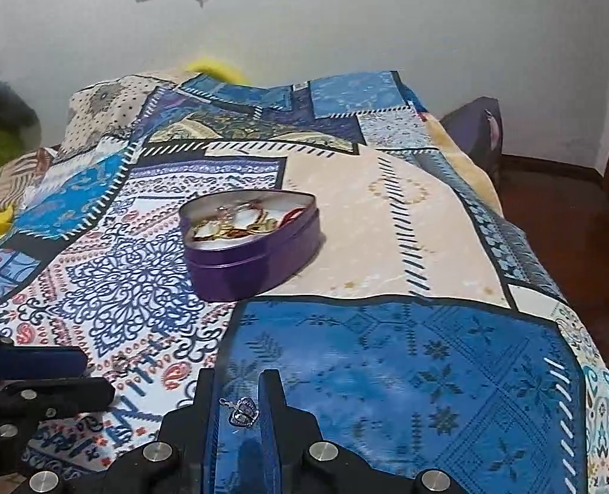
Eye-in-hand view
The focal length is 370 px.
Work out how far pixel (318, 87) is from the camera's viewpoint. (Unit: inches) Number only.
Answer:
30.6
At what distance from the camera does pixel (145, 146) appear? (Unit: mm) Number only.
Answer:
383
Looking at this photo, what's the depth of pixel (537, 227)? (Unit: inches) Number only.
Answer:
50.5
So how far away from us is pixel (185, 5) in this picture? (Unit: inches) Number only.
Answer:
46.0
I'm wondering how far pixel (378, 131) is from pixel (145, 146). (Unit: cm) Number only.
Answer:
41.5
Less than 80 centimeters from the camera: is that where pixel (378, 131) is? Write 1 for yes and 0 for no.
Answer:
1
